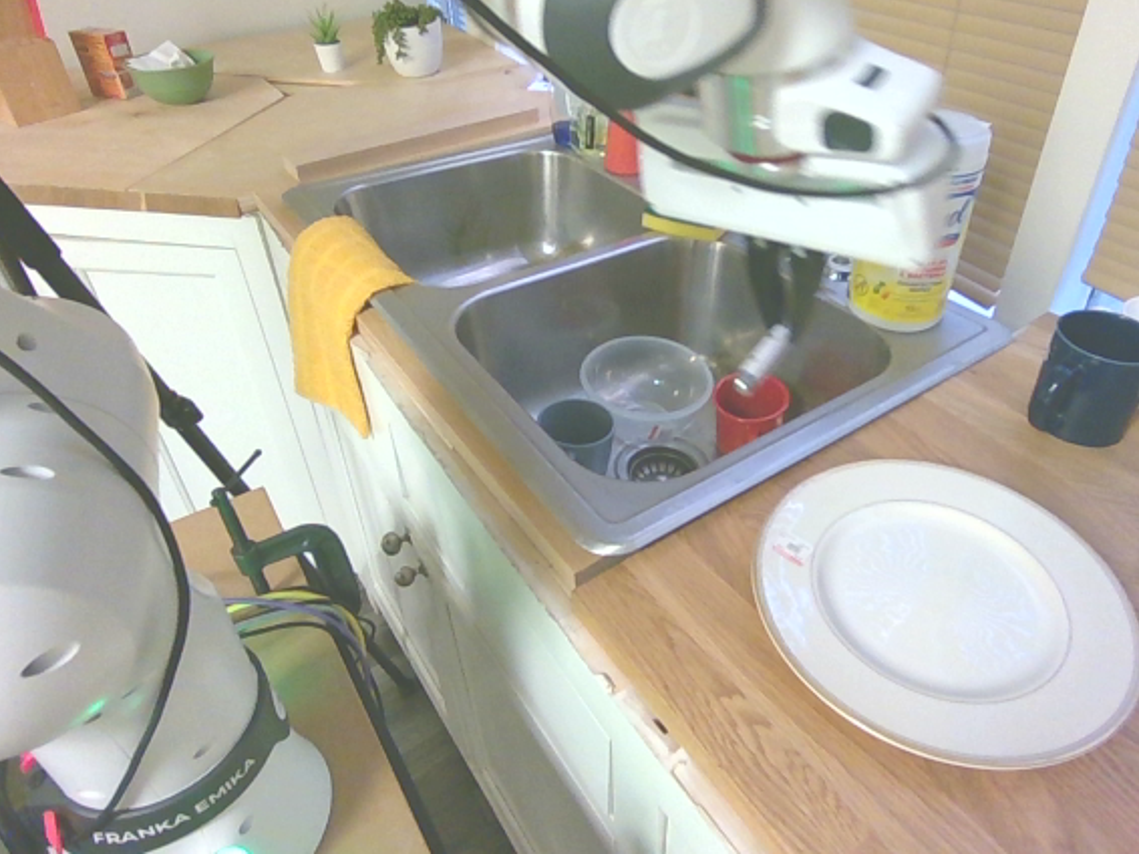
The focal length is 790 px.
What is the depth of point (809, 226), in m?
0.482
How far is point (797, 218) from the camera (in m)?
0.483
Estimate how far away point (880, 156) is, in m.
0.412
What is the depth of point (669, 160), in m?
0.516
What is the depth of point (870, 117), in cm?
39.5
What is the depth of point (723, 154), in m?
0.488
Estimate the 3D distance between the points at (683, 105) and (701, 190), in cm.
5.5
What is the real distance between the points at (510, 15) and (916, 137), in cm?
21.8
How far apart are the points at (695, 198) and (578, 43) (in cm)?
20.0
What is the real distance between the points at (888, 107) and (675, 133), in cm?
14.4
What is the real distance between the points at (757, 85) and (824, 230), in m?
0.107
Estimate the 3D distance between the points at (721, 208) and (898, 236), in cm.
11.8
